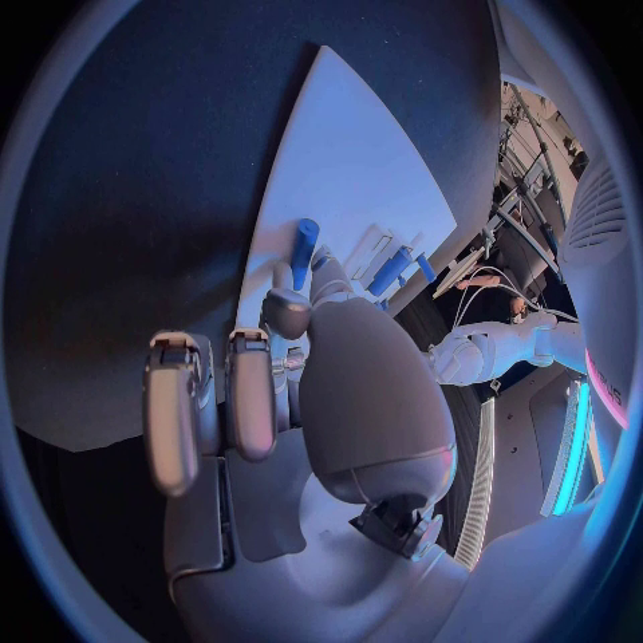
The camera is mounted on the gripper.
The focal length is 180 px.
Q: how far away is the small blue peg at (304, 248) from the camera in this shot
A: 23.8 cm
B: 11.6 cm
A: B
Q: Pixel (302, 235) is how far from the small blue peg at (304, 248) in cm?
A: 0.8 cm
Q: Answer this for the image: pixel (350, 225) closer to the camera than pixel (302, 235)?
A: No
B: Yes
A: A
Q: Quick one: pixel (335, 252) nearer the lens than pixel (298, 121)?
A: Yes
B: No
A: B
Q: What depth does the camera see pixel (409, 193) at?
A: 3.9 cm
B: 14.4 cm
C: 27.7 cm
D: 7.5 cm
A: B
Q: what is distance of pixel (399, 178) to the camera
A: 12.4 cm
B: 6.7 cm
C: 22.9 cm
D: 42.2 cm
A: A
